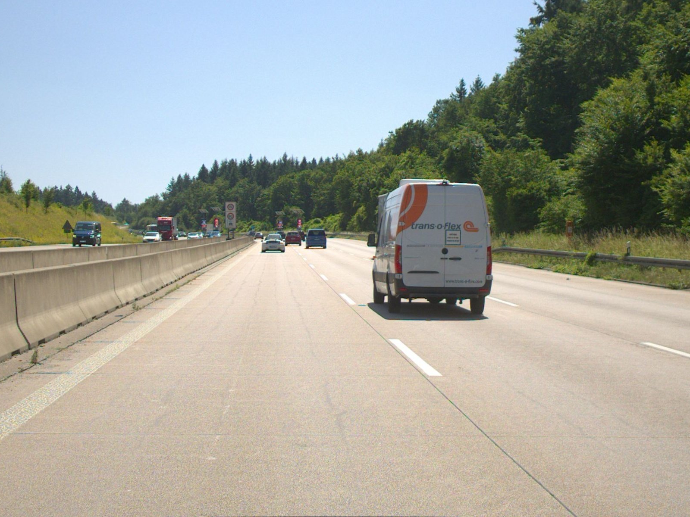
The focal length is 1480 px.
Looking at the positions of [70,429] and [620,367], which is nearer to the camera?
[70,429]

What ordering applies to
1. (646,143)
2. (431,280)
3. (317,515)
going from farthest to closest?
1. (646,143)
2. (431,280)
3. (317,515)

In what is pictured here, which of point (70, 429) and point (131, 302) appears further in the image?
point (131, 302)

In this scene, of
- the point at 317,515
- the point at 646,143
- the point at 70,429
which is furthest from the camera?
the point at 646,143

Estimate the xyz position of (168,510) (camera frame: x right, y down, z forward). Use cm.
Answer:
(-103, 146, 862)

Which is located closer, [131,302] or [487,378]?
[487,378]

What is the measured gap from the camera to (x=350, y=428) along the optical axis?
1240 cm

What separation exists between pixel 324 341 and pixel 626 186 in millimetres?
55610

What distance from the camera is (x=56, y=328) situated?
833 inches

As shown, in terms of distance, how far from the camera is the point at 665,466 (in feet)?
34.3

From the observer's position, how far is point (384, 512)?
28.3 feet

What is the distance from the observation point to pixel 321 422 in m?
12.9

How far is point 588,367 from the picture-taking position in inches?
728

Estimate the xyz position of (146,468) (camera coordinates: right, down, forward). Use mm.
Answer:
(-1361, 1434, 10126)

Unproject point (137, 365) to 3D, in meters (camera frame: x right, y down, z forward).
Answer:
(-2.58, 1.31, 18.32)

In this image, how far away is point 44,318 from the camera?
20.5 m

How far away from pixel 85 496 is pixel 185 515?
852 mm

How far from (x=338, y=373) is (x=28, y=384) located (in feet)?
12.0

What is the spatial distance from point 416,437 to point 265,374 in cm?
556

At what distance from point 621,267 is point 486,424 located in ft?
152

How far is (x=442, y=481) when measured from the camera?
389 inches

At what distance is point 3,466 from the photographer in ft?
33.3

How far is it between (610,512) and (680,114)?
68.2 meters
